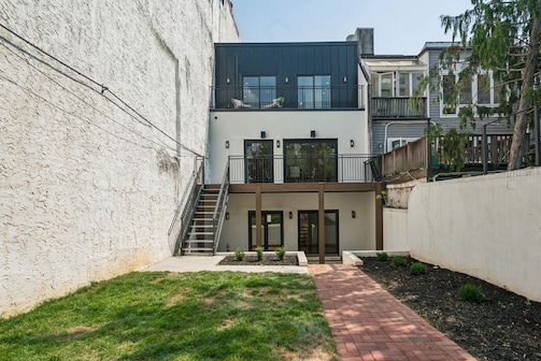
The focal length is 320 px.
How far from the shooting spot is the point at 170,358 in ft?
9.42

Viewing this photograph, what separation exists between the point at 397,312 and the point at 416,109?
6.06 meters

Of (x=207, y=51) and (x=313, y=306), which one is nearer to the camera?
(x=313, y=306)

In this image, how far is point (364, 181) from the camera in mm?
13088

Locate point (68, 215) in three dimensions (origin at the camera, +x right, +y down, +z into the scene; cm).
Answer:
(-307, 55, 511)

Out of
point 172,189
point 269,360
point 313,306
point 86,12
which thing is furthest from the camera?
point 172,189

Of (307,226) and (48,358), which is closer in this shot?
(48,358)

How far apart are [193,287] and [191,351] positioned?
8.65 feet

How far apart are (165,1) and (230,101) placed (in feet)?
18.6

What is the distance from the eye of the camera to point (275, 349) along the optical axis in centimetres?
305

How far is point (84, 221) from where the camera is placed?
5491mm

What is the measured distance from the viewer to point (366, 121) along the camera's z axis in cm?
1312

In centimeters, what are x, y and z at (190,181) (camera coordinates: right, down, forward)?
(-262, 4, 1099)

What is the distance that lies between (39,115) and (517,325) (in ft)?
22.0

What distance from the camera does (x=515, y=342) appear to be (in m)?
3.17

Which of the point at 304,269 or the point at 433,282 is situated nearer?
the point at 433,282

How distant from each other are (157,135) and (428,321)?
7311 mm

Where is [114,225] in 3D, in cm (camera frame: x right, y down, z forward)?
(-299, 88, 639)

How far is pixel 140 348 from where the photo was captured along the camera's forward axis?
10.2ft

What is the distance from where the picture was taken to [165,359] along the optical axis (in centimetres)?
286

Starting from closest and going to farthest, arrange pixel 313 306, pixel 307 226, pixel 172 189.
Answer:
pixel 313 306 < pixel 172 189 < pixel 307 226

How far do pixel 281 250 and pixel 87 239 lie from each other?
178 inches

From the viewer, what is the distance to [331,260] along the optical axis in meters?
11.9
